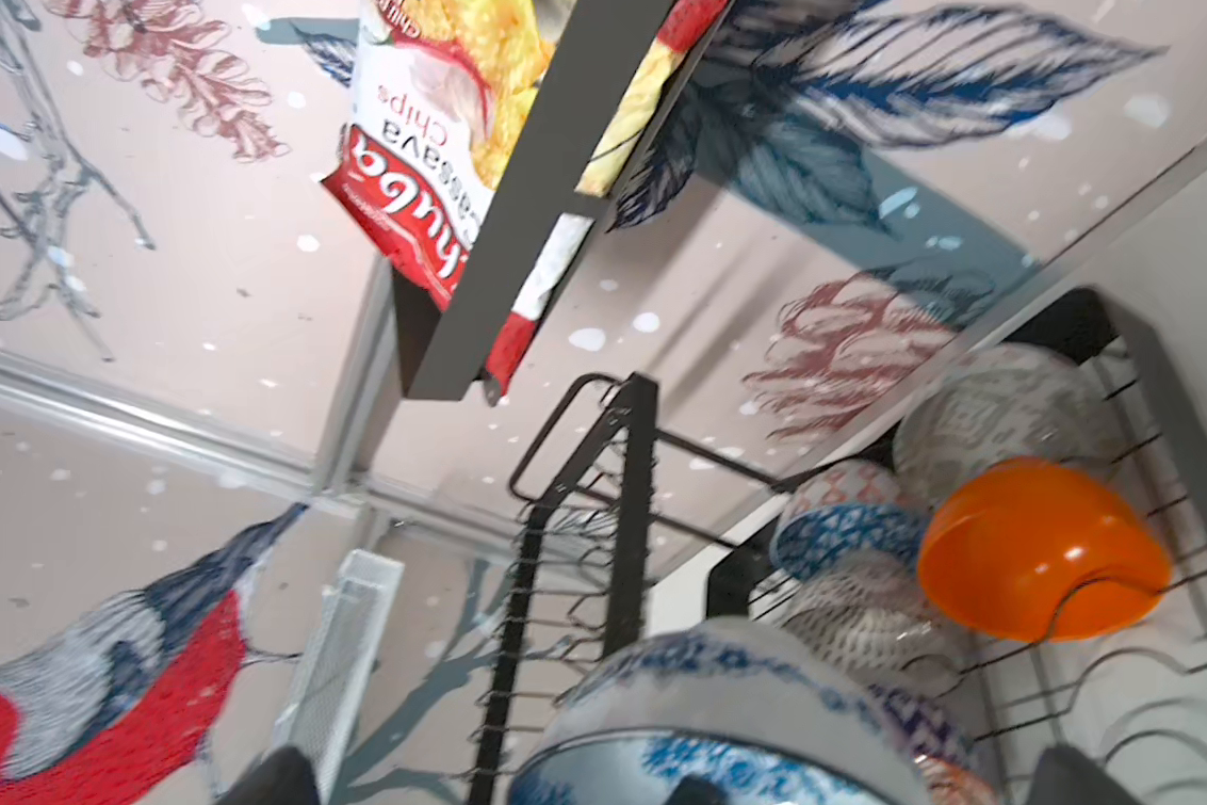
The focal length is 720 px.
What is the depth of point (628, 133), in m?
0.326
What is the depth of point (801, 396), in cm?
69.6
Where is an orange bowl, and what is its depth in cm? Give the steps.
Position in the image: (1038, 543)
Edge pixels: (934, 517), (1160, 596)
Span in pixels = sqrt((1160 - 934)^2 + (596 - 517)^2) = 239 px
Physical span ≈ 11.4 cm
Distance from the camera = focal length * physical span / span in pixels = 720 * 11.4 / 239 = 34.3 cm
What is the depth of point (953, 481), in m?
0.456
